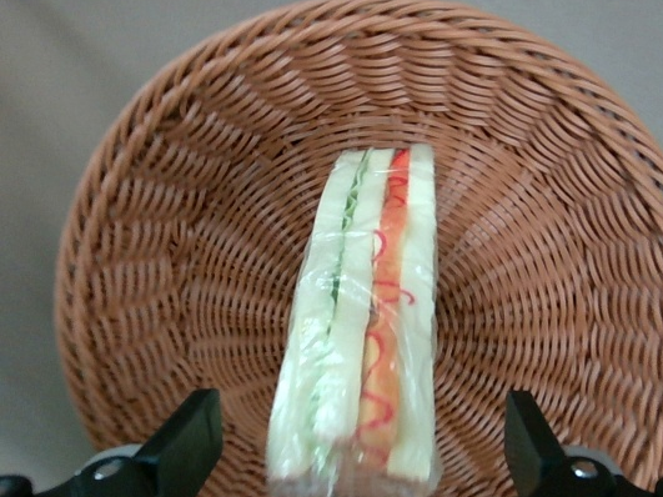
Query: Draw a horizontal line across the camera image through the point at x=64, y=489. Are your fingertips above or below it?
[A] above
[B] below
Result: [A]
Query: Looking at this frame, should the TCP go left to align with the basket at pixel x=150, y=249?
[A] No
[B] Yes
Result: [B]
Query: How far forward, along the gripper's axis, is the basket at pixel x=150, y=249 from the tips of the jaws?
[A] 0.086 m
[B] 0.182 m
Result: [A]
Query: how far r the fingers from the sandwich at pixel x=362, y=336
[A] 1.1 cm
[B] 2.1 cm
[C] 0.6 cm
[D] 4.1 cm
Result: [B]
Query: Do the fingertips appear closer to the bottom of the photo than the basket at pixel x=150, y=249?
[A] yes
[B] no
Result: [A]
